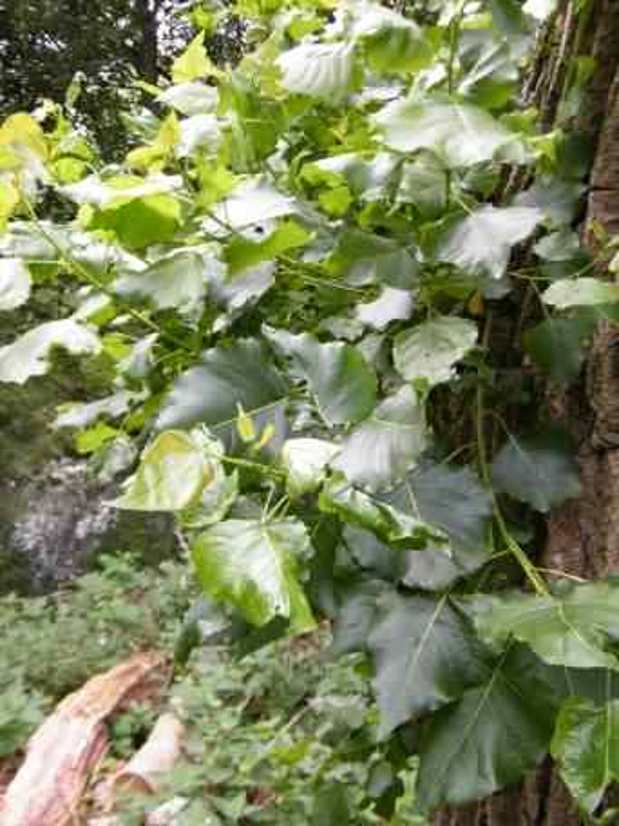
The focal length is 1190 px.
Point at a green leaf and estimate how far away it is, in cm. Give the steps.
Position in the image: (484, 739)
Endpoints: (419, 805), (531, 691)
Apparent size = √((531 - 419)² + (805 - 691)²) = 160 px
Actual size ≈ 10.0 cm
Depth = focal length · actual size / apparent size = 1190 · 10.0 / 160 = 74.4 cm
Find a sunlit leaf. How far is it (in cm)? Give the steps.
Position in the image: (447, 131)
Endpoints: (375, 116), (520, 147)
Apparent size = √((520 - 375)² + (147 - 116)²) = 148 px
Actual size ≈ 9.0 cm
Depth = focal length · actual size / apparent size = 1190 · 9.0 / 148 = 72.4 cm
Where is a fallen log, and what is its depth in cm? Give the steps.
Position in the image: (147, 763)
Endpoints: (104, 808), (181, 723)
Apparent size = √((181 - 104)² + (808 - 723)²) = 115 px
Actual size ≈ 23.7 cm
Depth = focal length · actual size / apparent size = 1190 · 23.7 / 115 = 245.2 cm
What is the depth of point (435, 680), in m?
0.75
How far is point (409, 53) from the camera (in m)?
0.76
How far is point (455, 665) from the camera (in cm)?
75.0
